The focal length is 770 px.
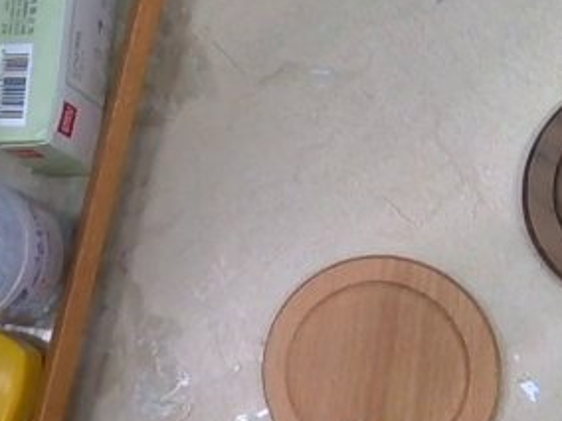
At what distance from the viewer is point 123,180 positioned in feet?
1.131

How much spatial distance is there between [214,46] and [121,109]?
0.054 m

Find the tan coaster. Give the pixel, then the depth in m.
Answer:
(380, 388), 0.294 m

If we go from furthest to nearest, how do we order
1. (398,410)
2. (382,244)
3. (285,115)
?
(285,115) > (382,244) > (398,410)

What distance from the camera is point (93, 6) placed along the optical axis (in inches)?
12.83

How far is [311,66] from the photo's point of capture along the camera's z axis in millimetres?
334

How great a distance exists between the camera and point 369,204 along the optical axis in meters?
0.316

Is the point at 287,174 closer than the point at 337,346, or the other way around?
the point at 337,346

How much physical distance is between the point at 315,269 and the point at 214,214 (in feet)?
0.165

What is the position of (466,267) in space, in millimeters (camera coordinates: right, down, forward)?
(70, 22, 302)

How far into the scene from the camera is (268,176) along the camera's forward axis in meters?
0.329

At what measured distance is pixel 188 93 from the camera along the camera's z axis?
0.346 m

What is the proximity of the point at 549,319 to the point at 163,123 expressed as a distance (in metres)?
0.179

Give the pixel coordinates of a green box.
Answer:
(44, 2)

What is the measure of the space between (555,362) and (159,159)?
0.595ft

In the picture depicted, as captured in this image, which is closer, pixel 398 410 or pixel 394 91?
pixel 398 410

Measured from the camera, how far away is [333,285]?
0.308 metres

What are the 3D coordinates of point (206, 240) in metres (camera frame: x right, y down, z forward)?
(-0.032, 0.013, 0.329)

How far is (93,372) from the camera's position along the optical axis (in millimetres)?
330
